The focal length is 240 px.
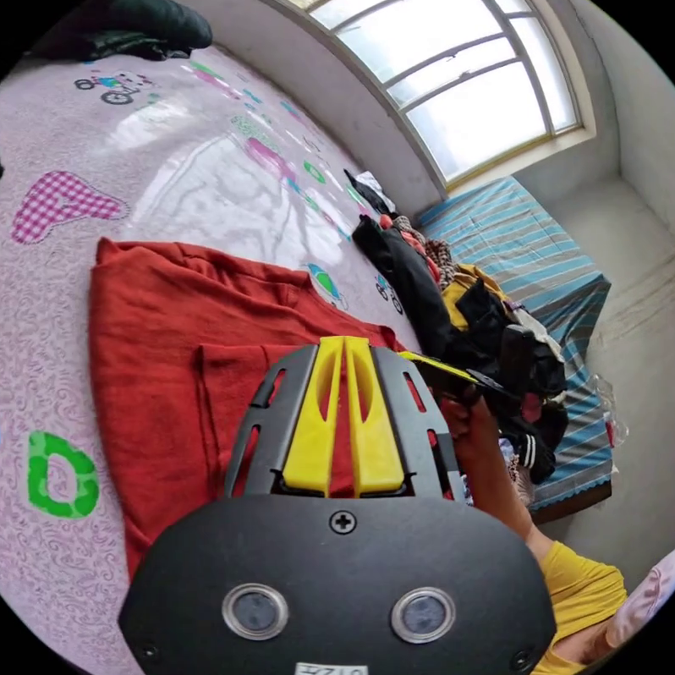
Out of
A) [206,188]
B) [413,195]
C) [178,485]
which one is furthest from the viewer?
[413,195]

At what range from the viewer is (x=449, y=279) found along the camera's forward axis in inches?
41.25

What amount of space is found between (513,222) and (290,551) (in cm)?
242.4

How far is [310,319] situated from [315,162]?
2.659 feet

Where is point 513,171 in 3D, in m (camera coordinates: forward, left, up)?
(1.786, -1.922, 1.822)

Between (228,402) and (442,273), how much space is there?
1158mm

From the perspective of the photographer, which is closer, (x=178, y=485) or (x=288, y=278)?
(x=178, y=485)

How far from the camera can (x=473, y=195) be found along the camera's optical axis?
1.956 meters

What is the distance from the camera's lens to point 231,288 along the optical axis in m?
0.250

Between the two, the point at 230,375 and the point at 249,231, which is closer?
the point at 230,375

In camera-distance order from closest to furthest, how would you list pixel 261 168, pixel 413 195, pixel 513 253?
pixel 261 168 < pixel 513 253 < pixel 413 195

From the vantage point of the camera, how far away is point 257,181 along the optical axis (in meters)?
0.406

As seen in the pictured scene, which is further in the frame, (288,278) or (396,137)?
(396,137)

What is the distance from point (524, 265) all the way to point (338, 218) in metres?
1.614

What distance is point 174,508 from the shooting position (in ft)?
0.373

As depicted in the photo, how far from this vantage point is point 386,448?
2.75 inches

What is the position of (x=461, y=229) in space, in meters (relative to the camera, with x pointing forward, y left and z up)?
(1.921, -1.158, 1.010)

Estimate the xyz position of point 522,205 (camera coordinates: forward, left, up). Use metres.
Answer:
(1.574, -1.685, 1.210)

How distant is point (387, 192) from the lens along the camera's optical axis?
2.140 metres

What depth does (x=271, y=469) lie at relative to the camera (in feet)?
0.207

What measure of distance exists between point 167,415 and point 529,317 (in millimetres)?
1420

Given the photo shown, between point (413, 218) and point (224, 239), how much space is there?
103.97 inches

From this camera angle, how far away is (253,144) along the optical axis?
0.464m
